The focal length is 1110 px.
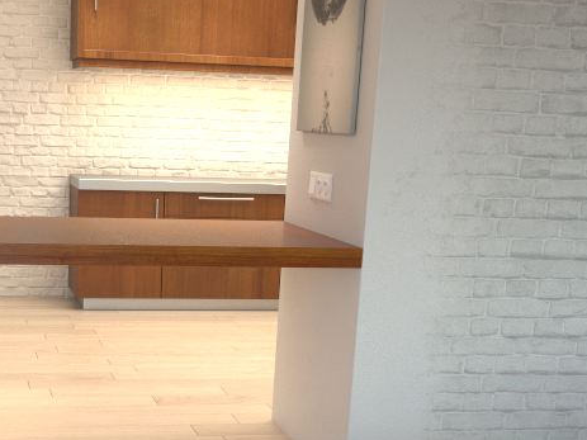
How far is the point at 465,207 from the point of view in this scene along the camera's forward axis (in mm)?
4184

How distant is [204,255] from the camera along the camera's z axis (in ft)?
12.8

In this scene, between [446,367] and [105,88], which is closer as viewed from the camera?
[446,367]

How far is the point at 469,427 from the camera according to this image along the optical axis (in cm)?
429

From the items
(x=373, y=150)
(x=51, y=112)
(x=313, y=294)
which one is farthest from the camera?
(x=51, y=112)

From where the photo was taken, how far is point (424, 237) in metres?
4.15

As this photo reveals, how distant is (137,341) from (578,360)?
123 inches

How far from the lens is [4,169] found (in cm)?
801

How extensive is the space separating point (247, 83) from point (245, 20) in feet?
1.87

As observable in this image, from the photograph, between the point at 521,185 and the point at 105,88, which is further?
the point at 105,88

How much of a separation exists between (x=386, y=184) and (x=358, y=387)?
0.74 meters

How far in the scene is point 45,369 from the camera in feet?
19.1

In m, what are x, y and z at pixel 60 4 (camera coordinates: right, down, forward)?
(-1.65, -1.50, 8.03)

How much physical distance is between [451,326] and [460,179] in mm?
538

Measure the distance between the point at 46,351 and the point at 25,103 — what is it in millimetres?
2400

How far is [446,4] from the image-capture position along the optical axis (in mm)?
4081

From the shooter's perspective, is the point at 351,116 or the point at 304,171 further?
the point at 304,171

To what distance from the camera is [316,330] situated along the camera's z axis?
4.54m

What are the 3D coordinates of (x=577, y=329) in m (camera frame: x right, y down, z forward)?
(1.08, 0.43, 4.38)

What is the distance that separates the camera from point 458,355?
4.24m

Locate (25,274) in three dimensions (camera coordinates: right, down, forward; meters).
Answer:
(-1.98, 0.39, 8.13)

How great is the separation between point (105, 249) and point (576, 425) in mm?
1987

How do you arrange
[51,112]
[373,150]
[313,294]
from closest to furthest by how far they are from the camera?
1. [373,150]
2. [313,294]
3. [51,112]
